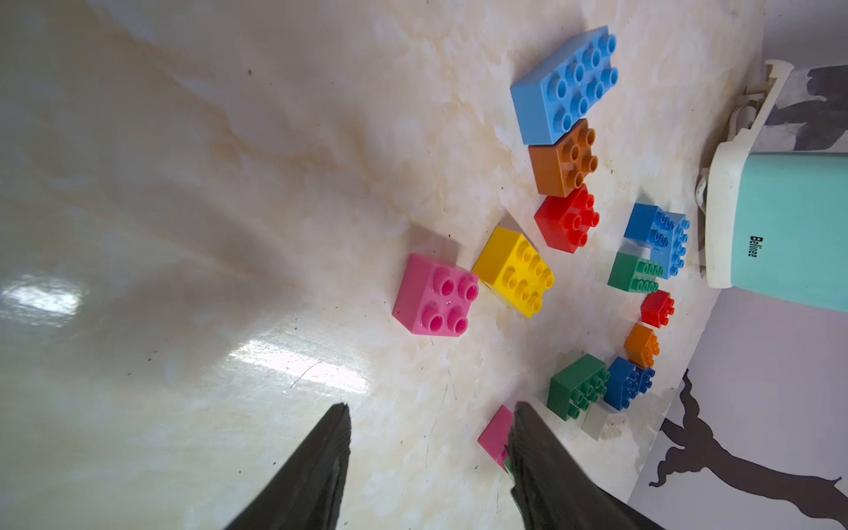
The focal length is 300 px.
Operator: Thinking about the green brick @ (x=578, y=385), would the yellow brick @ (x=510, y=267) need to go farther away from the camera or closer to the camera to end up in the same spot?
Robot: farther
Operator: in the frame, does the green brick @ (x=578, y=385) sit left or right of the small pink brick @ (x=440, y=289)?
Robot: right
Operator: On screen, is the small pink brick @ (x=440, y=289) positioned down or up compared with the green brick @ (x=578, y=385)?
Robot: up
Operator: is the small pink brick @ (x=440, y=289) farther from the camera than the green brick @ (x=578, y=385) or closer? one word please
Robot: closer
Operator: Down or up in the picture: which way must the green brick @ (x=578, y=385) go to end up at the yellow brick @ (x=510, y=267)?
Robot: up
